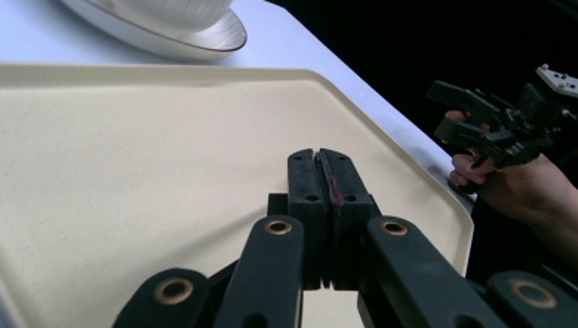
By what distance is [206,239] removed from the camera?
0.169m

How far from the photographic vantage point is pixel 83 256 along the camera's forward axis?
0.131 metres

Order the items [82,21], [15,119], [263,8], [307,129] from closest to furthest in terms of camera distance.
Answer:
[15,119], [82,21], [307,129], [263,8]

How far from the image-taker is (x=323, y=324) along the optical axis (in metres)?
0.173

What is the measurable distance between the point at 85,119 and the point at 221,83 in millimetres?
129

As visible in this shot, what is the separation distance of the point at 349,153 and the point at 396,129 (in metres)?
0.187

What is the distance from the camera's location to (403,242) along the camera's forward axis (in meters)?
0.067

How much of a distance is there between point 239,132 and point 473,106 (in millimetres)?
302

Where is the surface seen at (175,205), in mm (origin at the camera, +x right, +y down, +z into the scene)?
(-61, 22, 173)

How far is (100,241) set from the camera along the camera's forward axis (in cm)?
13.8

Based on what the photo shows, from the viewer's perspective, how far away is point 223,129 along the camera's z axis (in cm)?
24.3

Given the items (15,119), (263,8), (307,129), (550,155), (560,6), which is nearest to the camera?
(15,119)

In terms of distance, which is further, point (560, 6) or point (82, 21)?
point (560, 6)

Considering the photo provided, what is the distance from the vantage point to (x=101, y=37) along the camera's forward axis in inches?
9.61

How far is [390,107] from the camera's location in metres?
0.560

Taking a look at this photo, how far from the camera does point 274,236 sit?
69 mm

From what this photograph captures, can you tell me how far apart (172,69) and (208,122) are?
0.160 ft

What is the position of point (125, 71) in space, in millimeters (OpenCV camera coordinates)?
(-109, -61, 211)

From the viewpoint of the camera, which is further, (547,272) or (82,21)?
(547,272)

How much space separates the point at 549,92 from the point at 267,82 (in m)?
0.290

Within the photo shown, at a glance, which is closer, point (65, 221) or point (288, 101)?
point (65, 221)

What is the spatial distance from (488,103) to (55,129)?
42.7 cm

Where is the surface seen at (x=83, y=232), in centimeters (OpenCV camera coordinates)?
(-8.9, 2.9, 13.7)
